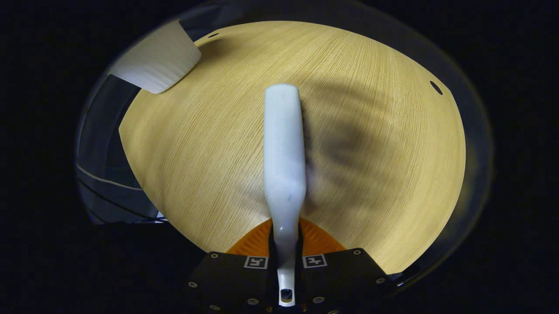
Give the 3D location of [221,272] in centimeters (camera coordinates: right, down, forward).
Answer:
(-3.0, 6.3, 5.5)

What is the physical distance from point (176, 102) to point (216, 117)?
0.353 ft

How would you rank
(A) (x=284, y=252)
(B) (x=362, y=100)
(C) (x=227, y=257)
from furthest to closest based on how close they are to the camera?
(B) (x=362, y=100) > (A) (x=284, y=252) > (C) (x=227, y=257)

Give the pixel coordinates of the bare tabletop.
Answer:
[209,144]

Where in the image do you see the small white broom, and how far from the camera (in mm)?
(284, 144), 95 mm

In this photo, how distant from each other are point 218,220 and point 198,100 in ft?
0.633

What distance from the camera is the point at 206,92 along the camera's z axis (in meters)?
0.164

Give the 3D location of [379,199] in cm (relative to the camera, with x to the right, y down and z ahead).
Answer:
(12.5, 4.0, 13.8)

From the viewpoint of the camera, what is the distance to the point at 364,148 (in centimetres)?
14.0

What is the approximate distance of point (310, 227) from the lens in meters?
0.109

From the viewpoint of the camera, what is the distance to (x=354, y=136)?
0.465 ft

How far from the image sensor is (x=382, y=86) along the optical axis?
127mm

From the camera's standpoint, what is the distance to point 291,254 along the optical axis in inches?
3.74

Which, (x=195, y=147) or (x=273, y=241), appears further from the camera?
(x=195, y=147)

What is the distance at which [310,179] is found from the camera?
0.150 metres

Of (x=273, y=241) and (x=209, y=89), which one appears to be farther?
(x=209, y=89)

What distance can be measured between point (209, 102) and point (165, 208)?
8.10 inches

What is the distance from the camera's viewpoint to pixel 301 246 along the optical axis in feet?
0.297

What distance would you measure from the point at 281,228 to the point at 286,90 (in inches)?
4.69
